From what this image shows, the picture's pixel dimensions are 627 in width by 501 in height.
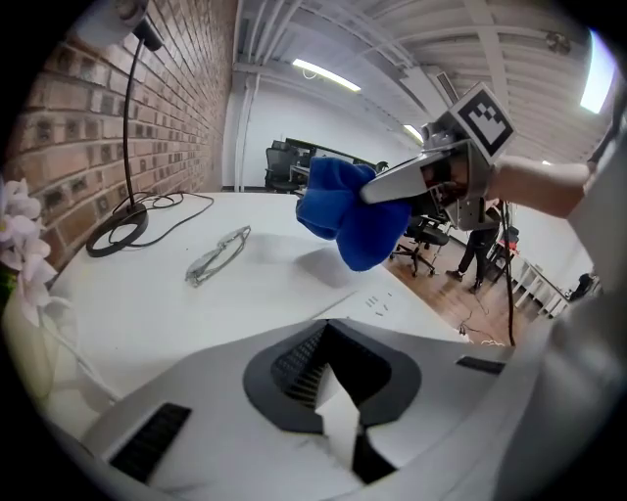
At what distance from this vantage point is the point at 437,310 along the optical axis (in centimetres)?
127.2

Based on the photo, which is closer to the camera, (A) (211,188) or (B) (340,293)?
(B) (340,293)

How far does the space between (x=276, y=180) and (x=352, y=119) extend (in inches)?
109.40

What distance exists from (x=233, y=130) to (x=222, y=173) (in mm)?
952

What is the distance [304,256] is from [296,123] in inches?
151.45

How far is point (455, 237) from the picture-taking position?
145.16 inches

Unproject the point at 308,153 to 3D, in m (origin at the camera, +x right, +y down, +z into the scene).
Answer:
(-0.462, -2.326, 3.414)

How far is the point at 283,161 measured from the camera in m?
2.542

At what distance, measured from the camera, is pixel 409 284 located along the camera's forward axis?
1567mm

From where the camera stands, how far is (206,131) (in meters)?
1.053

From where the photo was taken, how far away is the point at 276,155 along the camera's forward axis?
7.838ft

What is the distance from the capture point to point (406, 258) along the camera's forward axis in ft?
6.870

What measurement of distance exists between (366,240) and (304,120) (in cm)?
396.5

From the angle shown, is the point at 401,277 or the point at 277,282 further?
the point at 401,277

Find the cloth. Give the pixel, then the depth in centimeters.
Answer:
(348, 211), 16.1 centimeters

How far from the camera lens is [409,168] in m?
0.124

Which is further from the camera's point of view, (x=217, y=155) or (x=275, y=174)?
(x=275, y=174)

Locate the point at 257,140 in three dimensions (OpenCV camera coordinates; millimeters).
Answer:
(-1494, -2248, 2641)
